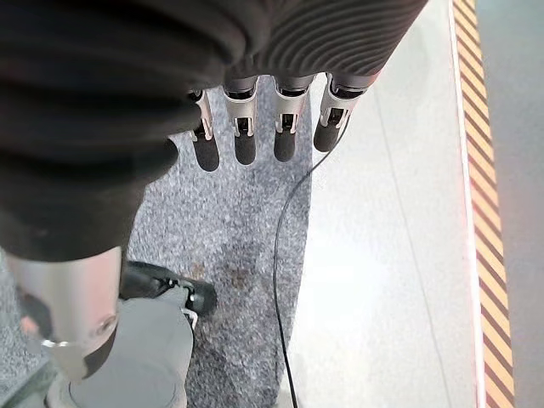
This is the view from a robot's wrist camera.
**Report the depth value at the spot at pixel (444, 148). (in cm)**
69.5 centimeters

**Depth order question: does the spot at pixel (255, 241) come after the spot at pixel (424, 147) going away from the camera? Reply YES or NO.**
NO

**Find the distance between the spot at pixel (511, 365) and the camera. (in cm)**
60.6 centimeters

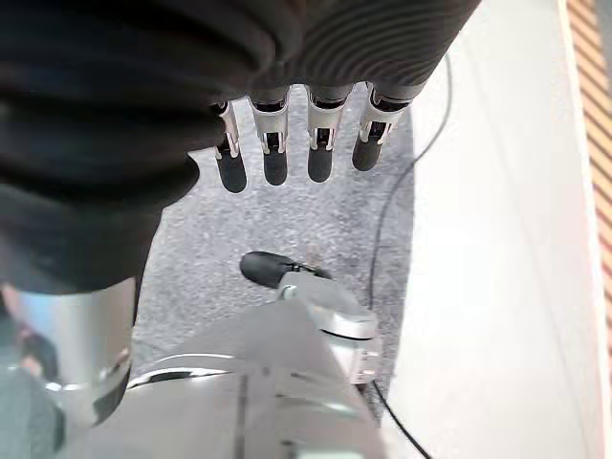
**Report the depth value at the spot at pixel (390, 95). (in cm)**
12.0 centimeters

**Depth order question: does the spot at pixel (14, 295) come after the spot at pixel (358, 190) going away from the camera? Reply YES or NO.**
NO

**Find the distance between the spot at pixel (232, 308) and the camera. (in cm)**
59.7 centimeters

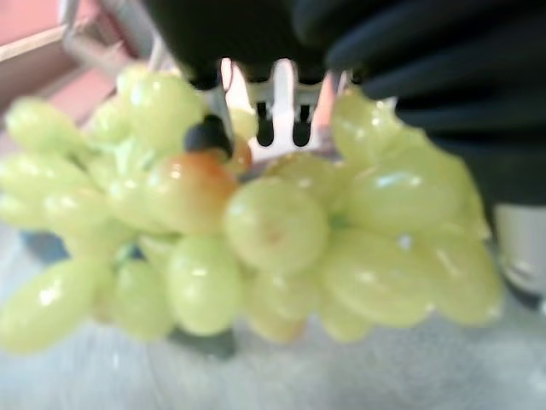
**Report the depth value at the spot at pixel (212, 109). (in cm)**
10.0 centimeters

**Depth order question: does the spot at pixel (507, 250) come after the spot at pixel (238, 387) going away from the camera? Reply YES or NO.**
NO

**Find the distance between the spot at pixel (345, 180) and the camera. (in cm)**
9.9 centimeters

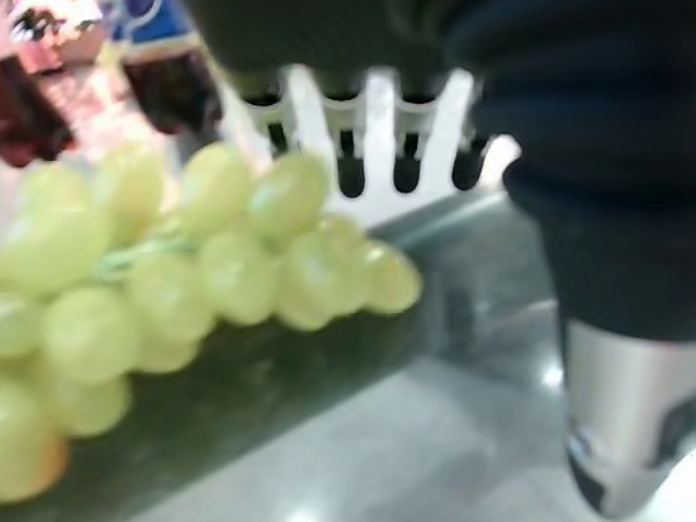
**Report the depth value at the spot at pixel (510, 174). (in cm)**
6.1 centimeters

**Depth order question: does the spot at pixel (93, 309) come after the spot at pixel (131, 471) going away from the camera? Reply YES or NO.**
NO

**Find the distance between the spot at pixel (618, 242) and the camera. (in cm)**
4.7 centimeters

